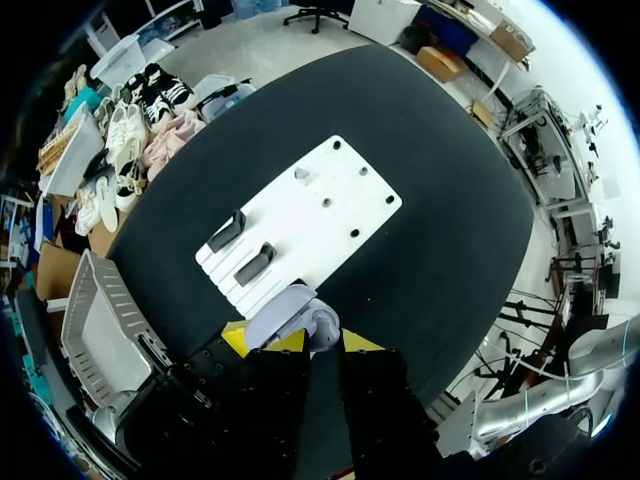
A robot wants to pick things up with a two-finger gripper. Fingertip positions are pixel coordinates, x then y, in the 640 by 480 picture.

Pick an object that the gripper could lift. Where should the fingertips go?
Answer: [[247, 254], [268, 276]]

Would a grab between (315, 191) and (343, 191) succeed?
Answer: No

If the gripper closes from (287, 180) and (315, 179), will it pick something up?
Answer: Yes

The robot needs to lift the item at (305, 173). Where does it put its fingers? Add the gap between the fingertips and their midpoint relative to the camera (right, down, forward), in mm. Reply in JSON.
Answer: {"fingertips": [[290, 170], [312, 188]], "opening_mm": 45, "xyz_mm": [-34, -104, 293]}

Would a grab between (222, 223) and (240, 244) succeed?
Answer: Yes

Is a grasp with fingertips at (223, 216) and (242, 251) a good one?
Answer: Yes

